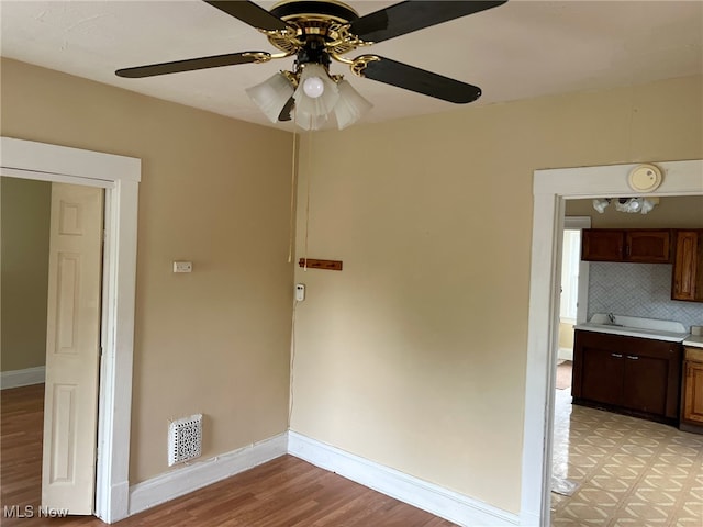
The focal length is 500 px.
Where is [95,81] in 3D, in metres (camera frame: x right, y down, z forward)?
(-1.39, -0.99, 2.72)

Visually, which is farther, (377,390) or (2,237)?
(2,237)

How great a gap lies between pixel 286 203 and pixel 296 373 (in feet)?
4.39

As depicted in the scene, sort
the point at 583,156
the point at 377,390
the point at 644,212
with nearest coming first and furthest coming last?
1. the point at 583,156
2. the point at 377,390
3. the point at 644,212

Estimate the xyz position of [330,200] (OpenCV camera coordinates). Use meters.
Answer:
(-0.16, -0.47, 3.72)

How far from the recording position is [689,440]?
15.4ft

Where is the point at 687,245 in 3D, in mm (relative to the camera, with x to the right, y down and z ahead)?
(3440, -186, 5129)

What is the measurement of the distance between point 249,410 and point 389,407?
1.05 m

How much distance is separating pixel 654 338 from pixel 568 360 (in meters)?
2.72

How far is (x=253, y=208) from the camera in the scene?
360cm

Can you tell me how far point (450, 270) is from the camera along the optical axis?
3.08 metres

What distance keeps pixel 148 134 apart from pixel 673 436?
207 inches

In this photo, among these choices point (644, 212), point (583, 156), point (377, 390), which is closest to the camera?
point (583, 156)

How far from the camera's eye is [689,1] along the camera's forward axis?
159 centimetres

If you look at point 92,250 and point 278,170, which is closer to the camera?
point 92,250

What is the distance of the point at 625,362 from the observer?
5379mm

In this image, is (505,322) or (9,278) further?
(9,278)

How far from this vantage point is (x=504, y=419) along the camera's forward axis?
2.86 m

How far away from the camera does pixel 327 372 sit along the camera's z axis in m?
3.74

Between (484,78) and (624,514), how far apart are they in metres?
2.90

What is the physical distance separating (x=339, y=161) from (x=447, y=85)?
221cm

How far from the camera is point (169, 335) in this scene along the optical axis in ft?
10.3

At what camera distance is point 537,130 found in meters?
2.75
